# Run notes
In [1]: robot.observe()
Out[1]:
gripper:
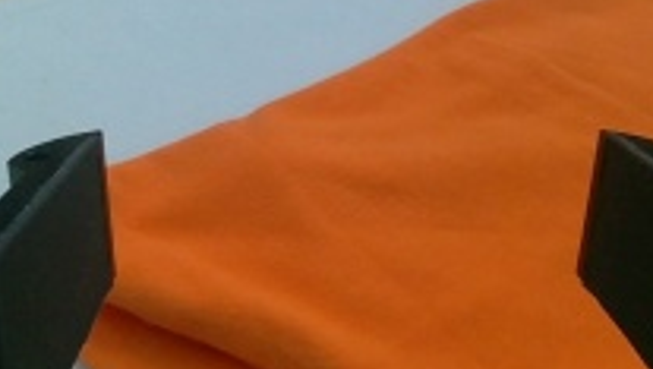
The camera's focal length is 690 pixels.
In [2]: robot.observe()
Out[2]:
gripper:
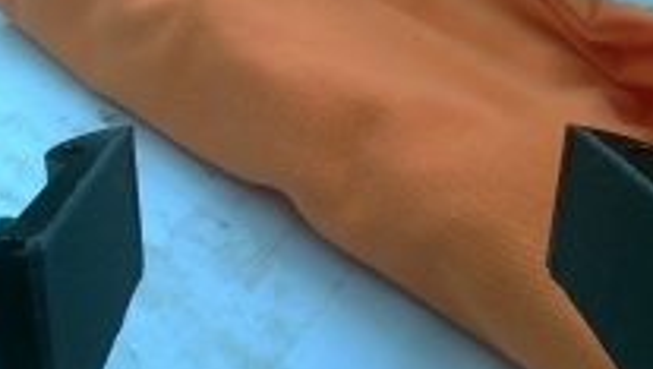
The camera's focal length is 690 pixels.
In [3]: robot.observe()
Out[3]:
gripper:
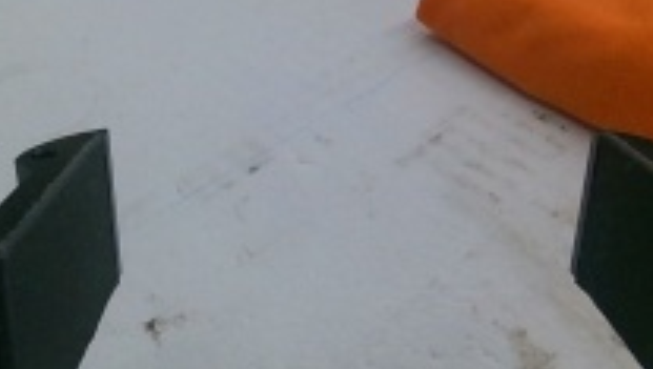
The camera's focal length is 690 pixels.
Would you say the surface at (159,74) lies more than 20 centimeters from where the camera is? yes
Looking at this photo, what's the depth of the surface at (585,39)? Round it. 28 centimeters
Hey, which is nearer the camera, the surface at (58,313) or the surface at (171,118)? the surface at (58,313)
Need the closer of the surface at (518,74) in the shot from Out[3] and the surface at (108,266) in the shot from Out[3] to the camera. the surface at (108,266) in the shot from Out[3]
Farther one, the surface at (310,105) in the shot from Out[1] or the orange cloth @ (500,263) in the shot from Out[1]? the surface at (310,105) in the shot from Out[1]
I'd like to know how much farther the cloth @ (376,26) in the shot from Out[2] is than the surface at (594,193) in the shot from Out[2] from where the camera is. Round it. 14 centimeters
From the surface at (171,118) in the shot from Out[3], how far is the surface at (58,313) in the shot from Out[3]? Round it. 21 centimeters
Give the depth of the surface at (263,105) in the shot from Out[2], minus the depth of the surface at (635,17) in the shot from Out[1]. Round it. -16 centimeters
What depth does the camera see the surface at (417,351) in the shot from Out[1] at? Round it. 21 centimeters
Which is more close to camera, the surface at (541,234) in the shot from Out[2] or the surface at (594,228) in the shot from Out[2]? the surface at (594,228) in the shot from Out[2]
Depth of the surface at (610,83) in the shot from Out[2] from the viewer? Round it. 24 centimeters
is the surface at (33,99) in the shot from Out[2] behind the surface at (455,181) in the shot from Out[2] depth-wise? yes
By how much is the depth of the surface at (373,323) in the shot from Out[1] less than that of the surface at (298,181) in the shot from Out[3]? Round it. 5 centimeters
